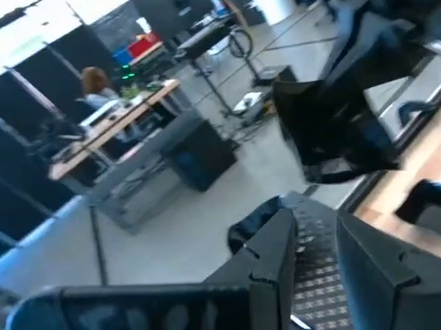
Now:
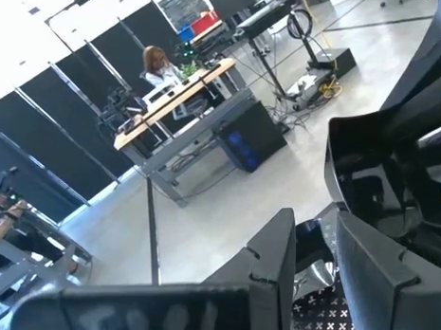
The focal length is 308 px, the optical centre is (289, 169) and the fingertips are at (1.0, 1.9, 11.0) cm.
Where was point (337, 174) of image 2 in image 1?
[297, 147]
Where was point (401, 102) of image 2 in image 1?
[327, 75]
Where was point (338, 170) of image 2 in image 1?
[297, 141]
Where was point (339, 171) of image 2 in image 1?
[298, 143]
